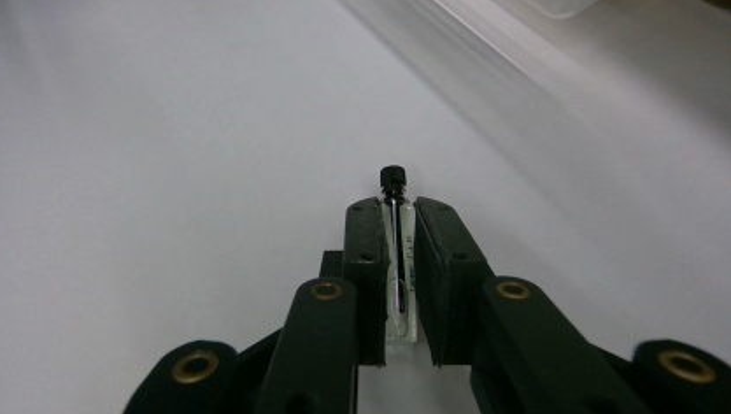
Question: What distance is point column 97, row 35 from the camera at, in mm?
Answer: about 182 mm

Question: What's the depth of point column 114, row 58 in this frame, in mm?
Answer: about 174 mm

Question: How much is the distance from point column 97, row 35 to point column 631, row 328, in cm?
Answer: about 24.6 cm

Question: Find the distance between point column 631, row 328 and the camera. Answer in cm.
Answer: about 10.5 cm

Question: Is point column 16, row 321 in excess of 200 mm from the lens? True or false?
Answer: false

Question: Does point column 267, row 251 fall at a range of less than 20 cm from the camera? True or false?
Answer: true

